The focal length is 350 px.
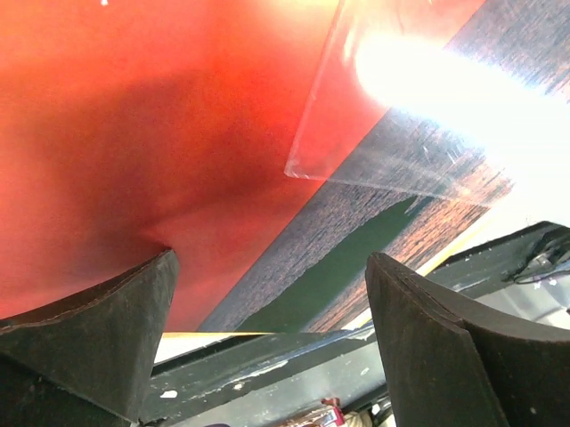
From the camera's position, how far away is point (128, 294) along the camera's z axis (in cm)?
10.6

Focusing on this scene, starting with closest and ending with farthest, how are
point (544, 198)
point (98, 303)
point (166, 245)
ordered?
point (98, 303)
point (166, 245)
point (544, 198)

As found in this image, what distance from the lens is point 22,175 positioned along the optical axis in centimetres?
9.9

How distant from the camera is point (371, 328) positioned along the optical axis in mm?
339

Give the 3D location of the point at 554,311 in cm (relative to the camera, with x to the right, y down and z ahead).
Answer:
(56.7, 20.0, 73.3)

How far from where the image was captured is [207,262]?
16.3cm

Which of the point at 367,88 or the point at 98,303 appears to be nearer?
the point at 98,303

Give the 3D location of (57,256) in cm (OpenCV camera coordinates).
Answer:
(-8.4, 1.4, 12.6)

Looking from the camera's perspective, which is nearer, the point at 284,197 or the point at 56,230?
the point at 56,230

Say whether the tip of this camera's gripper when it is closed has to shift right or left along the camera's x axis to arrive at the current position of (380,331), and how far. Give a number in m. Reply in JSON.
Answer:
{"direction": "right", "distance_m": 0.041}

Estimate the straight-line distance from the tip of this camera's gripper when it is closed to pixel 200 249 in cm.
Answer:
3.3

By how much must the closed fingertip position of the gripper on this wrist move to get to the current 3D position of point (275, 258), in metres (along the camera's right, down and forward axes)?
(0.000, 0.002, 0.033)

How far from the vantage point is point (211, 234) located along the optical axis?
14.9cm

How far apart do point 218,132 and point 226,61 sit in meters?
0.023

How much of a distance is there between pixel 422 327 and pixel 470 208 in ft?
0.524

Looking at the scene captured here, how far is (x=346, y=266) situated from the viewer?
0.218 meters

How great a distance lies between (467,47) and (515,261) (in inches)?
12.33

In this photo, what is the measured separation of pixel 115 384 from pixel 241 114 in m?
0.088

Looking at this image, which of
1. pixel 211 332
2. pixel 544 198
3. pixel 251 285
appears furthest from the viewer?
pixel 544 198

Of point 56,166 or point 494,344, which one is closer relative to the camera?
point 494,344

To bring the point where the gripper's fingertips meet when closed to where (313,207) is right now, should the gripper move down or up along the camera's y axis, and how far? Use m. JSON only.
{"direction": "up", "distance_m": 0.023}

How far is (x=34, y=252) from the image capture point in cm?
12.1

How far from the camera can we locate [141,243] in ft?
0.450

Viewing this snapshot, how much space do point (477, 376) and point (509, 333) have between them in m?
0.010

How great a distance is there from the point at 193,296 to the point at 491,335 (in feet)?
0.484

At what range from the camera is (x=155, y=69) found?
9.1cm

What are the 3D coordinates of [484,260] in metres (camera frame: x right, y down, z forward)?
(0.186, 0.040, 0.325)
